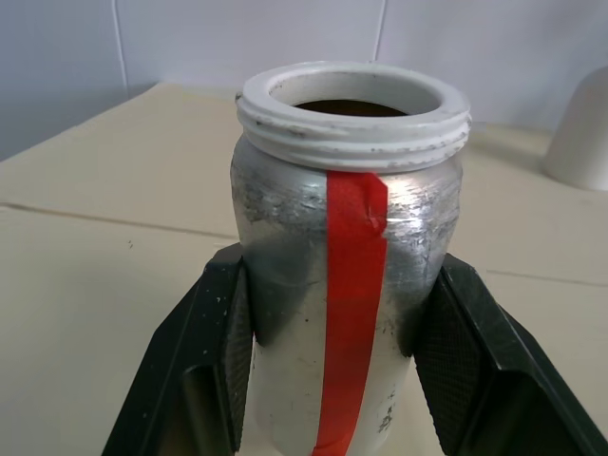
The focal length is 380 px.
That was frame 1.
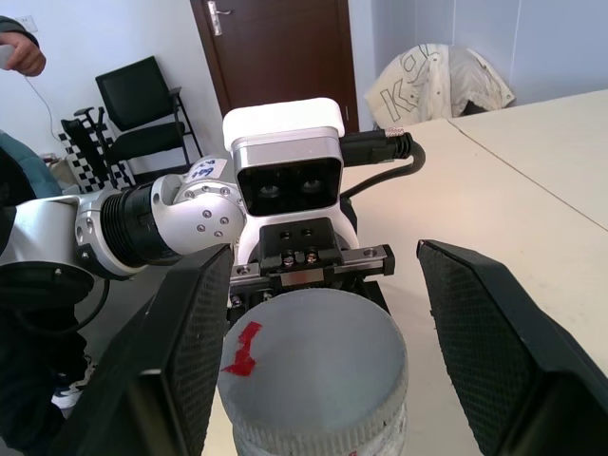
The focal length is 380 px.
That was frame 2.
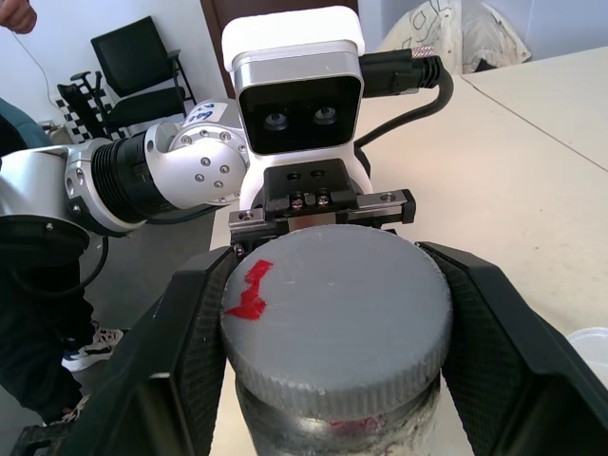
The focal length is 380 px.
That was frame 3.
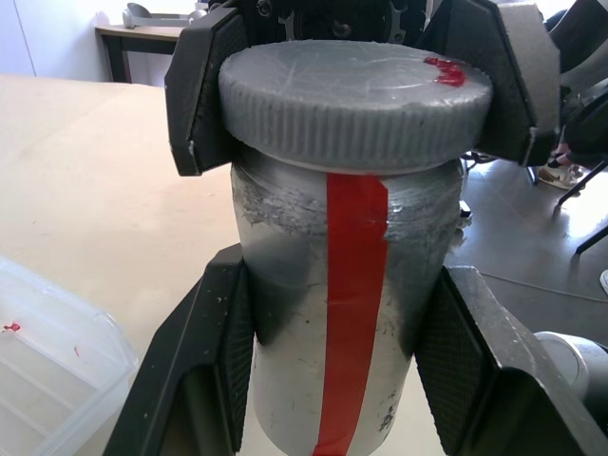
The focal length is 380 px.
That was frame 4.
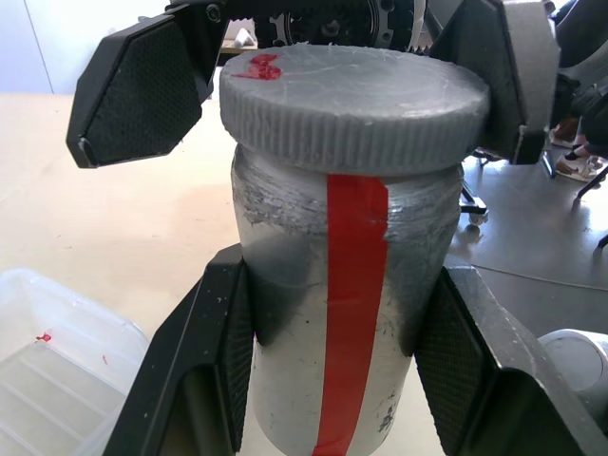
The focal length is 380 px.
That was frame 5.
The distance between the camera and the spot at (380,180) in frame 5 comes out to 5.7 centimetres.
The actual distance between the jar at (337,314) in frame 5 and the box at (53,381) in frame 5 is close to 18.7 centimetres.
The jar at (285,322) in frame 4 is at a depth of 7.3 centimetres.
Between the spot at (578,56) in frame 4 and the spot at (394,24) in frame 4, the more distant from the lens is the spot at (578,56) in frame 4.
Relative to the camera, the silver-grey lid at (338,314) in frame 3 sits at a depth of 7.3 centimetres.
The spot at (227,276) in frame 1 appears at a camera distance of 7.3 centimetres.
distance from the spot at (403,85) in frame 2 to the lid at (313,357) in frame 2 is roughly 144.0 centimetres
